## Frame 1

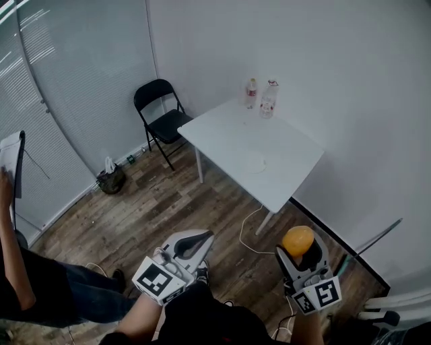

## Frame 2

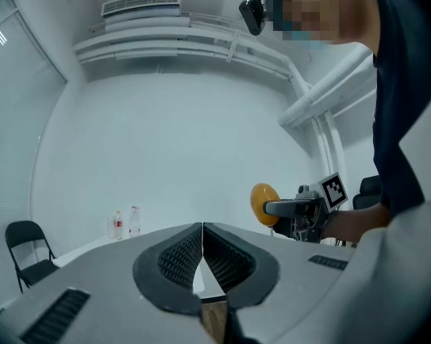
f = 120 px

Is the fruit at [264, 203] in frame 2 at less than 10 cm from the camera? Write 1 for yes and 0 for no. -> 0
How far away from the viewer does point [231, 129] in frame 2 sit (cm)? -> approximately 133.4 cm
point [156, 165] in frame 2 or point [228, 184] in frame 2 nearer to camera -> point [156, 165] in frame 2
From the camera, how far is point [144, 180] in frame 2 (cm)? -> approximately 97.4 cm
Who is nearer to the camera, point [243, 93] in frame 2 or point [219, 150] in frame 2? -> point [219, 150] in frame 2
